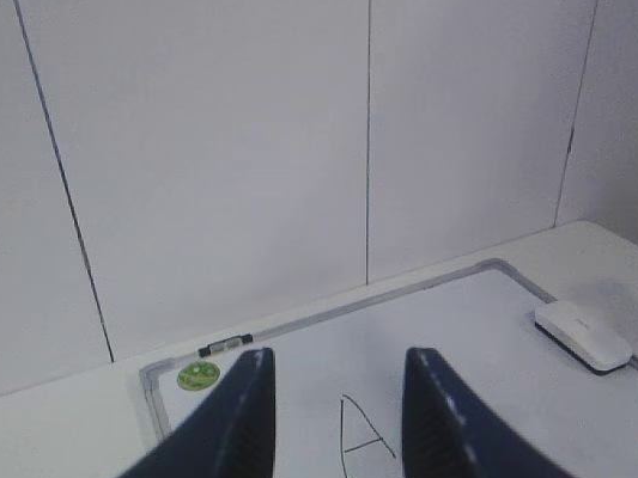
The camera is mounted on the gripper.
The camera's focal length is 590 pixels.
Between the spot at (455, 251) and the spot at (239, 89), which is nearer the lens?
the spot at (239, 89)
Which lies at the greater depth: the spot at (126, 396) or the spot at (239, 441)?
the spot at (126, 396)
How far off is the spot at (389, 411) from whoever took this picture? [cm]
71.3 cm
What's the difference between how far the spot at (551, 265) is and how far the spot at (369, 360) is from the camera? [cm]
19.2 cm
How much is the distance from the spot at (551, 265) to the spot at (126, 396)? [cm]
69.3 cm
